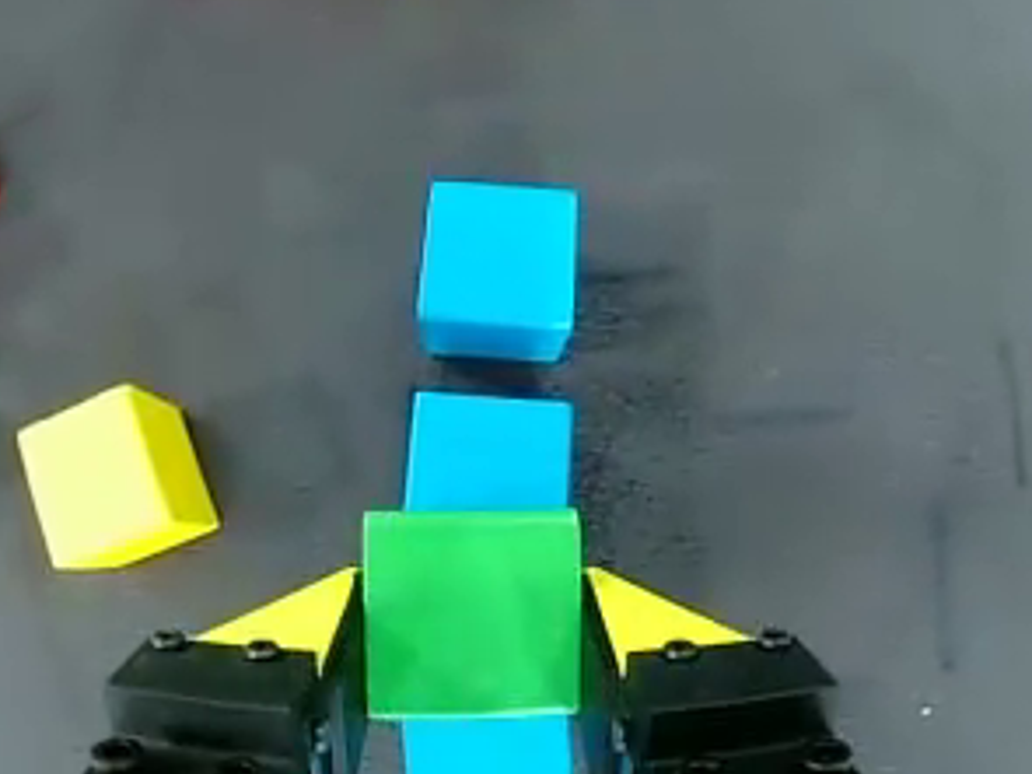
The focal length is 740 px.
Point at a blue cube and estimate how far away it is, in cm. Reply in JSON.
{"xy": [495, 299], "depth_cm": 14.4}
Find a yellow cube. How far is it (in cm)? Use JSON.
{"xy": [113, 474], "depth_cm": 12.8}
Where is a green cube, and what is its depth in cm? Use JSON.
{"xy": [470, 597], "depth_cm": 9.6}
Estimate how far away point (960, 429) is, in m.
0.167
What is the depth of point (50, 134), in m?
0.185
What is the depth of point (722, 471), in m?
0.163
